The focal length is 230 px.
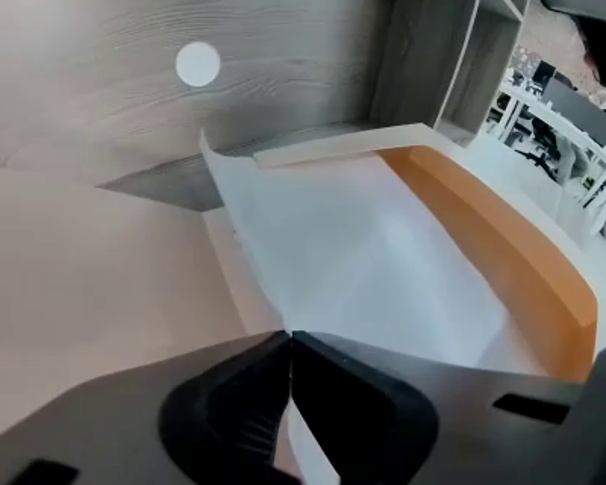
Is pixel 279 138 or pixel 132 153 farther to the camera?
pixel 279 138

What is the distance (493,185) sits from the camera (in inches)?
7.40

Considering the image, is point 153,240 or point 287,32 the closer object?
point 153,240

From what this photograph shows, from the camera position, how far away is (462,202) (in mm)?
244

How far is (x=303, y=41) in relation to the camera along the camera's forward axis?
231 millimetres

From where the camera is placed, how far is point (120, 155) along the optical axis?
21.1 centimetres

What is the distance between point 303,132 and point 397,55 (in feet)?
0.656

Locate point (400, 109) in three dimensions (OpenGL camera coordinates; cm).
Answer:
(16.3, 21.5, -32.6)

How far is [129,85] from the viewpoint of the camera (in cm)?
16.6

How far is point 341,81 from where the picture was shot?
30.7cm

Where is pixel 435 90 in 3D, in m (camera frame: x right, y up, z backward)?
(0.195, 0.215, -0.265)

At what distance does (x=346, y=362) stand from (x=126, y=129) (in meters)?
0.295

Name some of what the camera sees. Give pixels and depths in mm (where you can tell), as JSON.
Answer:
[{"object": "open tan folder", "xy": [31, 278]}, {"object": "white sheet", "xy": [364, 255]}, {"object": "orange strip", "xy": [493, 238], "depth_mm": 220}]

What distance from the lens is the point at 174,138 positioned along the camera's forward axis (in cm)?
23.9

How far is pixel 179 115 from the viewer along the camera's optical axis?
0.729ft

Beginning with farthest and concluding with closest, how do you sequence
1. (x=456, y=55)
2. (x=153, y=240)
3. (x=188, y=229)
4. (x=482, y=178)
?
(x=456, y=55), (x=482, y=178), (x=188, y=229), (x=153, y=240)

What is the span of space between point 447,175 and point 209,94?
0.975 feet

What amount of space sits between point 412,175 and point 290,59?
220 mm
